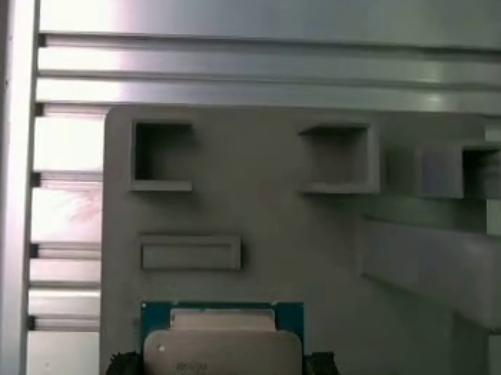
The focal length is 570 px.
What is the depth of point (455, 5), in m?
0.335
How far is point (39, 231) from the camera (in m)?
0.318
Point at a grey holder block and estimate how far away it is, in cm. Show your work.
Location: (448, 169)
Edges: (449, 142), (449, 198)
Size in pixels = 198 - 142 = 56 px
Physical size ≈ 2.9 cm
Distance = focal length × physical size / size in pixels = 570 × 2.9 / 56 = 29.5 cm
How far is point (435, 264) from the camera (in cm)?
22.4
